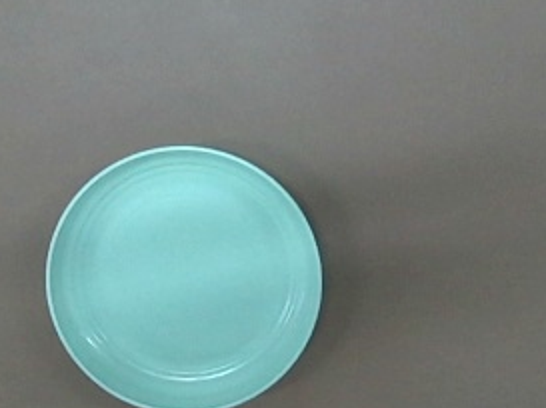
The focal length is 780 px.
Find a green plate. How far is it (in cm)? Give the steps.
Position in the image: (185, 259)
Edges: (47, 280), (321, 280)
Span in pixels = 321 − 47 = 274 px
True span ≈ 19.8 cm
Depth = focal length × true span / span in pixels = 780 × 19.8 / 274 = 56.4 cm
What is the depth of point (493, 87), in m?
0.555
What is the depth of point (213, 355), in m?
0.578
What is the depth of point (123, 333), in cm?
57.9
